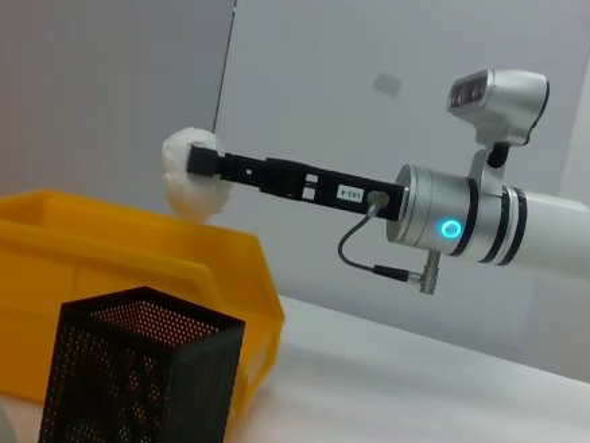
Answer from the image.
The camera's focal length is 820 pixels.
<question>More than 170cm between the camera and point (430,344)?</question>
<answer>no</answer>
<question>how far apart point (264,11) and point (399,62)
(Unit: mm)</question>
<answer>approximately 173mm</answer>
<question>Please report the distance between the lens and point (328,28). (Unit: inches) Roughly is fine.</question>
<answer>approximately 37in</answer>
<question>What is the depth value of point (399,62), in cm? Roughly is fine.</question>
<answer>approximately 93cm</answer>
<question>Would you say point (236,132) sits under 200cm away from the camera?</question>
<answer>yes</answer>
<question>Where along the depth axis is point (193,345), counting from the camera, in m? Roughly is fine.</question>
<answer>approximately 0.40m</answer>
